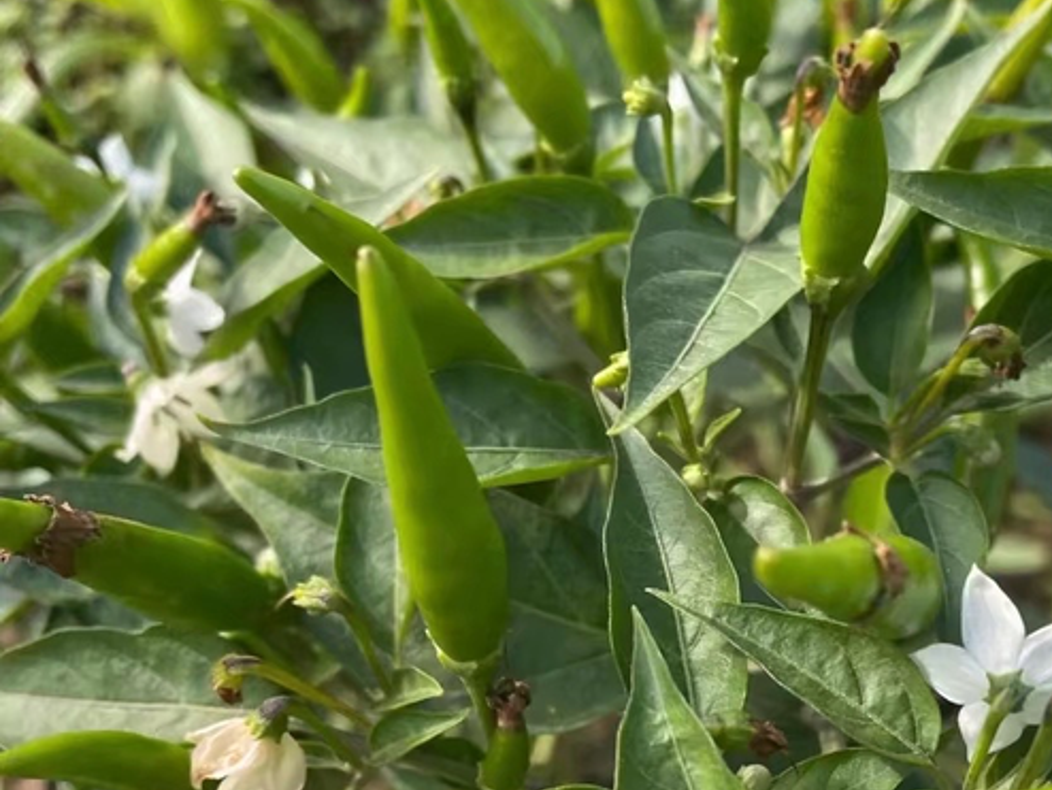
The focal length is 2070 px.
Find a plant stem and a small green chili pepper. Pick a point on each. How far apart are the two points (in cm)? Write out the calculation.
Plant stem: pixel (808, 395), depth ~ 24.0 cm
Small green chili pepper: pixel (433, 484), depth ~ 20.7 cm
Offset across the image ~ 4.1 cm
Depth offset = 24.0 - 20.7 = 3.3 cm
Distance = sqrt(offset across the image**2 + depth offset**2) = sqrt(4.1**2 + 3.3**2) = 5.3 cm
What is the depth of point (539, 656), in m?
0.244
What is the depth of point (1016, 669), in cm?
20.9
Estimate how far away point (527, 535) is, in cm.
24.1
